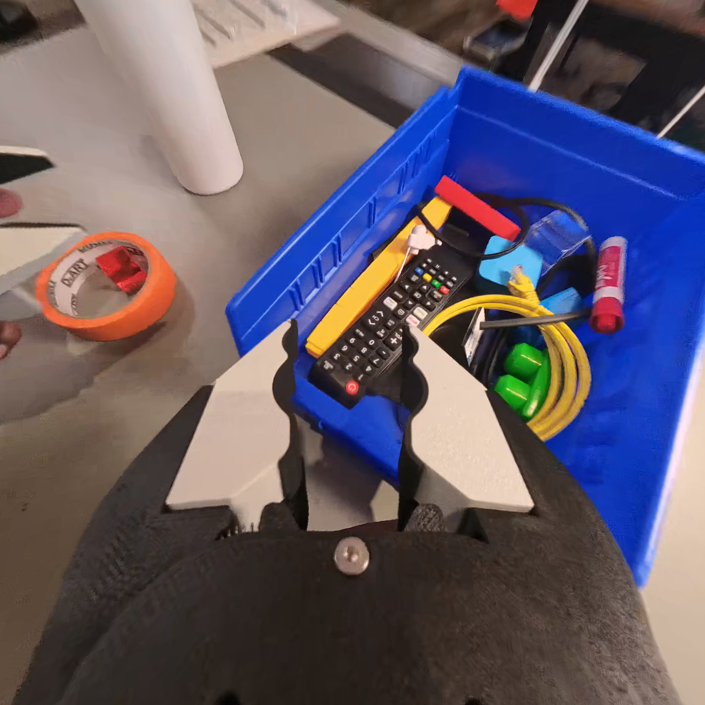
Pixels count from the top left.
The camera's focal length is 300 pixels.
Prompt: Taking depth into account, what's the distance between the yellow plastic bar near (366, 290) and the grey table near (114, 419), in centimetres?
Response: Straight line: 22.3 cm.

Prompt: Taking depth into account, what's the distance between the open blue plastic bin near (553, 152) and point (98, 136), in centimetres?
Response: Straight line: 48.5 cm.

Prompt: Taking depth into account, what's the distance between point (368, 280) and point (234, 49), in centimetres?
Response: Straight line: 44.8 cm.

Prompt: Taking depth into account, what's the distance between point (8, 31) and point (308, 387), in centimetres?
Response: Straight line: 320.8 cm.

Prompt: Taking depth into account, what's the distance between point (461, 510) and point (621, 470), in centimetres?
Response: Straight line: 13.5 cm.

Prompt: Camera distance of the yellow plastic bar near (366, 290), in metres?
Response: About 0.252 m from the camera.

